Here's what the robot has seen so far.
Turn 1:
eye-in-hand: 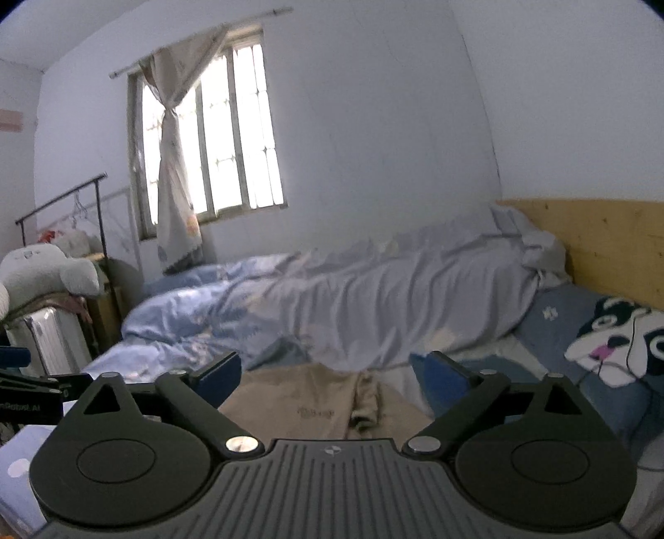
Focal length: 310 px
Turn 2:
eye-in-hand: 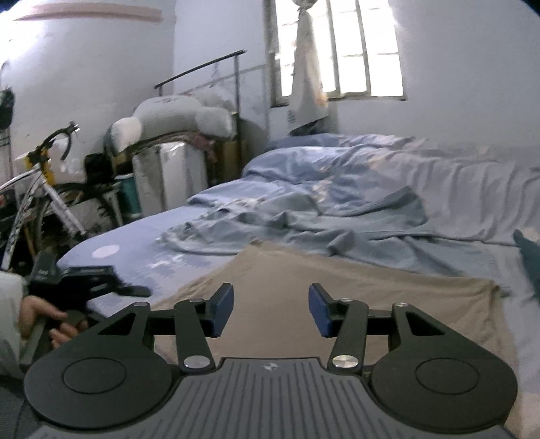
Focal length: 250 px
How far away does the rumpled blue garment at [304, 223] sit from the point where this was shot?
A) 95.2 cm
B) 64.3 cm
B) 64.3 cm
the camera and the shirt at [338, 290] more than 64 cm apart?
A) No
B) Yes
A) No
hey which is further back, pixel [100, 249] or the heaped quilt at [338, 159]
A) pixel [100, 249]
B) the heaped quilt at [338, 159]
B) the heaped quilt at [338, 159]
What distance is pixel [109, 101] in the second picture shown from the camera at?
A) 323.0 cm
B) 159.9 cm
B) 159.9 cm
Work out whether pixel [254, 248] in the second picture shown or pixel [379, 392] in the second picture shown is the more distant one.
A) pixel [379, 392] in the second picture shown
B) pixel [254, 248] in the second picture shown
B) pixel [254, 248] in the second picture shown
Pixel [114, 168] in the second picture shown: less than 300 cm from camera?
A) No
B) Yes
B) Yes
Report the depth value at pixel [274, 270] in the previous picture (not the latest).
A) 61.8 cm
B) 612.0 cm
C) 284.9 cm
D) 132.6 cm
D) 132.6 cm
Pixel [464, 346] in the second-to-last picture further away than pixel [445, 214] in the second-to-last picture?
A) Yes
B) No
B) No
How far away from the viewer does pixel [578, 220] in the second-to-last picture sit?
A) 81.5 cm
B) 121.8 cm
A) 81.5 cm
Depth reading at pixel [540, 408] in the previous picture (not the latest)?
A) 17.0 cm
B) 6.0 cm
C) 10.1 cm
B) 6.0 cm
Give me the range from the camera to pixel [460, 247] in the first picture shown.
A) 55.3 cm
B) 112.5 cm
B) 112.5 cm
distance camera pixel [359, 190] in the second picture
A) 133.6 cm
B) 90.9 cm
B) 90.9 cm
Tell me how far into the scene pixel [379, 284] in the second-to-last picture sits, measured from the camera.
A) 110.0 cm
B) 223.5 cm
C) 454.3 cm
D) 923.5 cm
A) 110.0 cm
